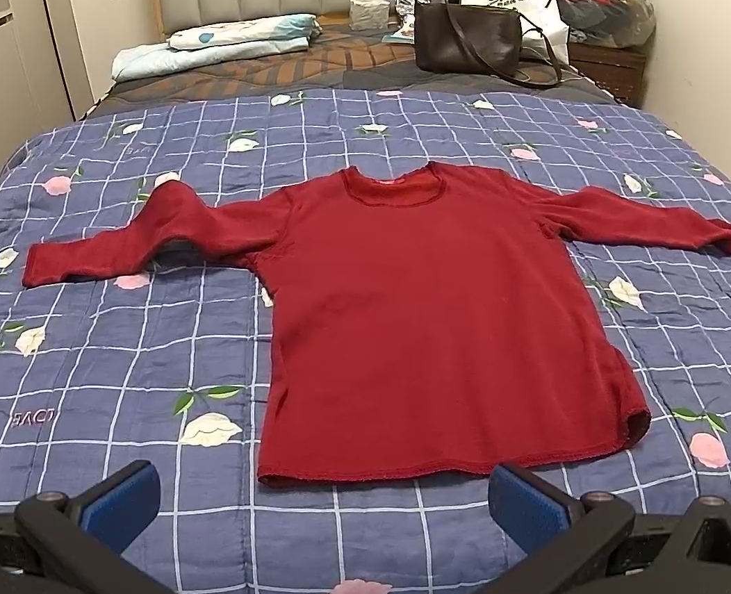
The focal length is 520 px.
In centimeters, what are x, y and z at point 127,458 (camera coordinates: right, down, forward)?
(-21.8, 14.6, 42.1)

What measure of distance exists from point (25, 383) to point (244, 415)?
269 millimetres

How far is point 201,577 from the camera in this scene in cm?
35.7

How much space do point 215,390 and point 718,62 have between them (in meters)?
2.104

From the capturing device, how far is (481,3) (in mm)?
1493

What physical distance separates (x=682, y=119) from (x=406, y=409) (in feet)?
6.862

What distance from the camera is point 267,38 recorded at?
4.835ft

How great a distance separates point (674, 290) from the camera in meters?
0.618

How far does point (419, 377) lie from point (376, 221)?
0.290 meters

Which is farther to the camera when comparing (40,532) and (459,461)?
(459,461)

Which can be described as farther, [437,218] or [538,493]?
[437,218]

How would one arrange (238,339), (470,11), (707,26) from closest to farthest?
(238,339) < (470,11) < (707,26)

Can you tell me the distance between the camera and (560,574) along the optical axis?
0.067 m

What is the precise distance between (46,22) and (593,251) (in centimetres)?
219.4

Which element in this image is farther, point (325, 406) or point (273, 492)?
point (325, 406)

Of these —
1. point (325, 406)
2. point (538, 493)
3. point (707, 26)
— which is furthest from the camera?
point (707, 26)

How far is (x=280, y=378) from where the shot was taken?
0.492m

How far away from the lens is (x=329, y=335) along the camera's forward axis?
21.16 inches

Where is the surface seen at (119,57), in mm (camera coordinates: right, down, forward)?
(-790, -817, 1440)

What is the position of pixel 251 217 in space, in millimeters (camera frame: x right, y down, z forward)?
(-161, -114, 715)

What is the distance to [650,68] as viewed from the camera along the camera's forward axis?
1975mm

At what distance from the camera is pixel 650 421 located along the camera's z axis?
41.6cm

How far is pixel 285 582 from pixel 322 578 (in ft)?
0.101
